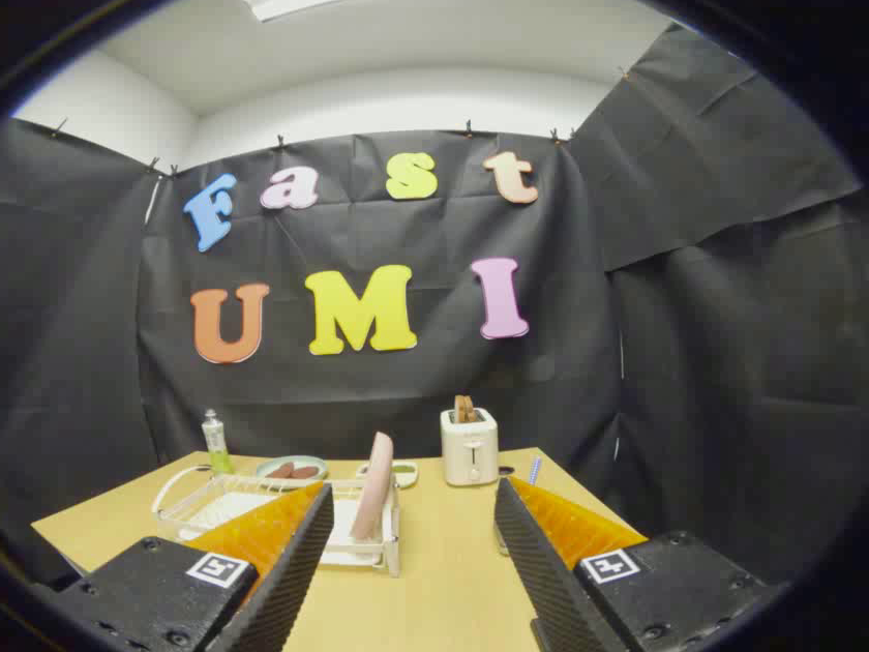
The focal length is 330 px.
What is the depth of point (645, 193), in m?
0.70
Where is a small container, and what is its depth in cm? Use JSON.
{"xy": [532, 472], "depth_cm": 68.1}
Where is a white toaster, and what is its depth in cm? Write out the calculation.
Position in the image: (469, 446)
Opposite edges: (441, 449), (497, 445)
Apparent size = √((497 - 441)² + (449 - 445)²) = 56 px
Actual size ≈ 12.1 cm
Distance = focal length × actual size / apparent size = 330 × 12.1 / 56 = 71.3 cm
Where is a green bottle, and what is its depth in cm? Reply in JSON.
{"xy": [217, 445], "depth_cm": 73.3}
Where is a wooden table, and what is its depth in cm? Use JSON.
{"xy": [426, 595], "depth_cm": 31.2}
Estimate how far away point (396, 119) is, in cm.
105.1
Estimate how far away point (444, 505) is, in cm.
59.7
